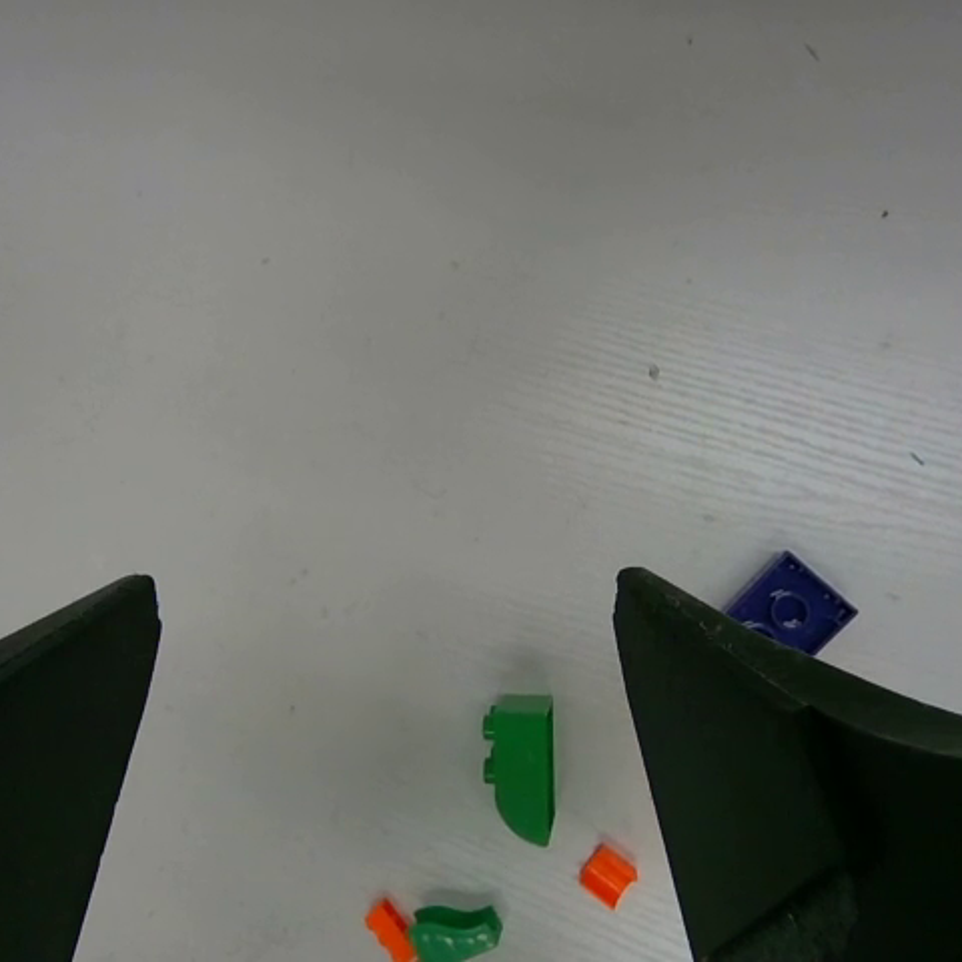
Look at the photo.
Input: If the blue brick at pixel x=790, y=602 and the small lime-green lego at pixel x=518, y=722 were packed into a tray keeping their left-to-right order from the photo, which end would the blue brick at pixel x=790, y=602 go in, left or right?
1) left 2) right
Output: 2
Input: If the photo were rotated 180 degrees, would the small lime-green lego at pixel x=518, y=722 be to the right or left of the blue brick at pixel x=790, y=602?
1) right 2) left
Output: 1
